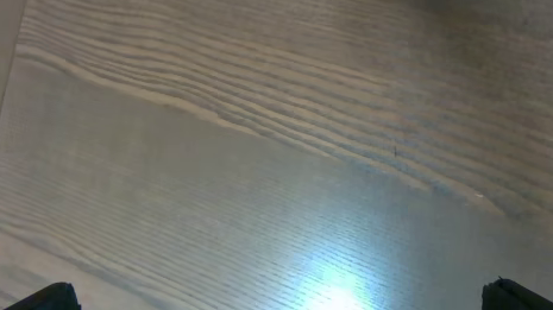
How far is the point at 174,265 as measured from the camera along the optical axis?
0.381 meters

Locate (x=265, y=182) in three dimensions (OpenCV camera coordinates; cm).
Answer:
(-0.9, 2.5, 35.6)

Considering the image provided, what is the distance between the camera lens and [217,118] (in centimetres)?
36.9

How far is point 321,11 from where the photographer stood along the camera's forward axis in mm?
342

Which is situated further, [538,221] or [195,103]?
[195,103]

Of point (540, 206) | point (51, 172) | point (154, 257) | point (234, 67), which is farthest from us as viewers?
point (51, 172)

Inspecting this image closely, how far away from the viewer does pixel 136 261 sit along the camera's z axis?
393mm

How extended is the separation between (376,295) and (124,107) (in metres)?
0.301

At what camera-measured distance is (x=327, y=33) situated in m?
0.341

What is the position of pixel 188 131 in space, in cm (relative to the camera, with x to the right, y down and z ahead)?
(-8.4, -2.3, 37.7)

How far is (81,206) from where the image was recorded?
410 millimetres

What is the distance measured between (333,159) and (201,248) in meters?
0.153

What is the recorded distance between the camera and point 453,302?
31.3 cm

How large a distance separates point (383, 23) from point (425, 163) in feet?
0.409

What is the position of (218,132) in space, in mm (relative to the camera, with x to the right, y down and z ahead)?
(-54, -21, 368)

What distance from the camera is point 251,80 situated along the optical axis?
35.9 centimetres

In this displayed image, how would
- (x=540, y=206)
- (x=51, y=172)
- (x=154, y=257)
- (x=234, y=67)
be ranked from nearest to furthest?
(x=540, y=206) → (x=234, y=67) → (x=154, y=257) → (x=51, y=172)

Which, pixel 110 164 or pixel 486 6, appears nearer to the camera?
pixel 486 6

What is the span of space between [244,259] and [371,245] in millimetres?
118

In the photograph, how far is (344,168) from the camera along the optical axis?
1.104 feet

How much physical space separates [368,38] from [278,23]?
0.269ft

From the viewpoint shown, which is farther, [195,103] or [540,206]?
[195,103]

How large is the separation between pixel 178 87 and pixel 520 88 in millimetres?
300
